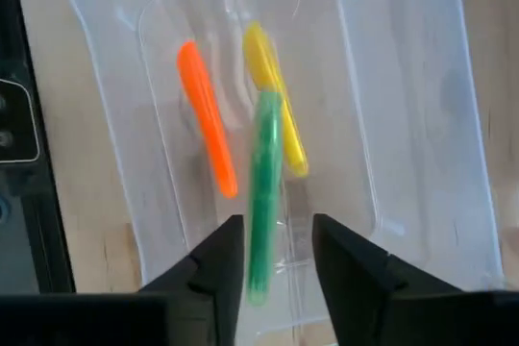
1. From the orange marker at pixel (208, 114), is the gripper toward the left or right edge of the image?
right
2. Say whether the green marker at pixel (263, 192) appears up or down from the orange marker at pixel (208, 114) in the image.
down
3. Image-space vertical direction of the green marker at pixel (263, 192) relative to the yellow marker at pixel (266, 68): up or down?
down
